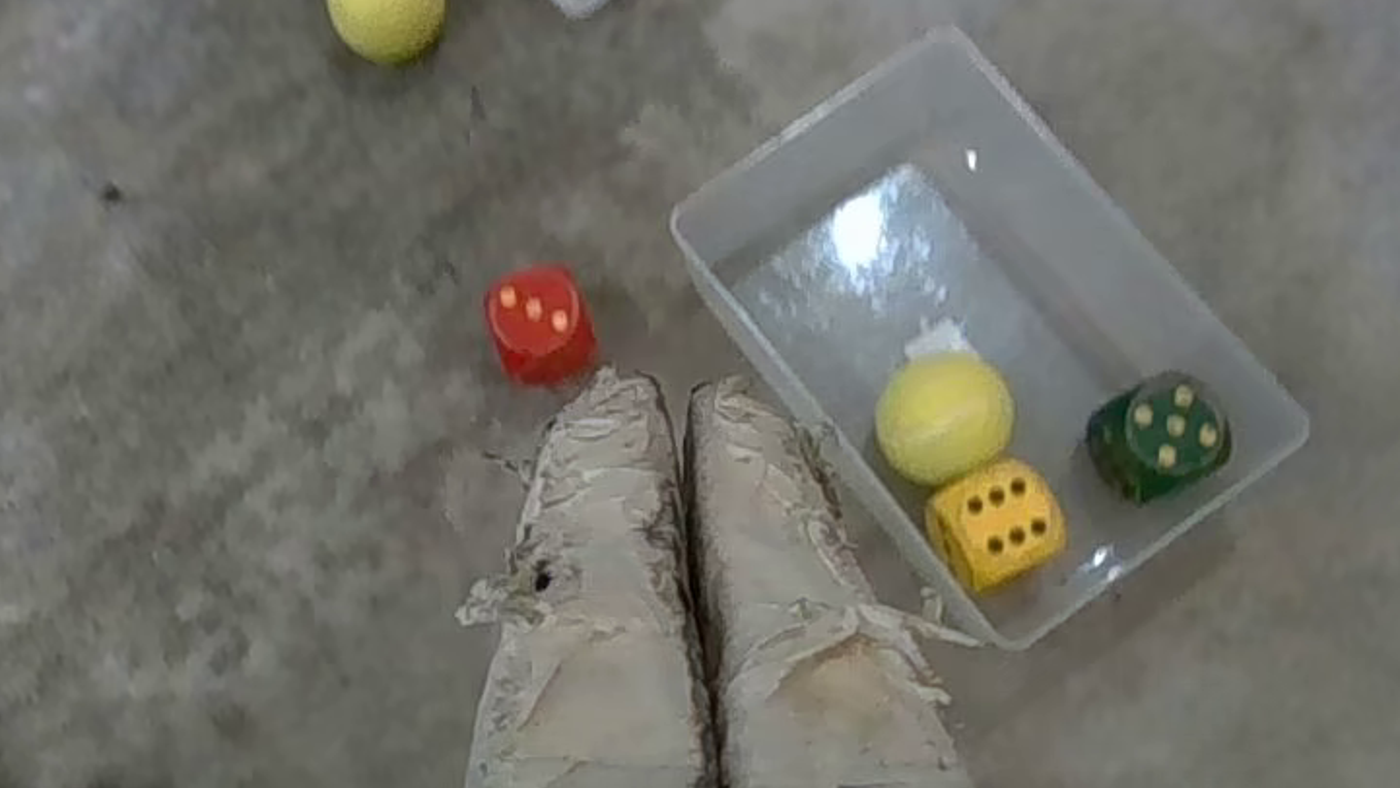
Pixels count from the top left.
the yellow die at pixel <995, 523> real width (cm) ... 5.9
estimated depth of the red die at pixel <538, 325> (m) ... 0.626
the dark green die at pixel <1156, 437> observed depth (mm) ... 585
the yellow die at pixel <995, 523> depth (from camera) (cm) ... 58.0
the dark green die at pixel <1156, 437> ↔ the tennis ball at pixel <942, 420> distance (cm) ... 10.1
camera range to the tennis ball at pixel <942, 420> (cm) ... 58.7
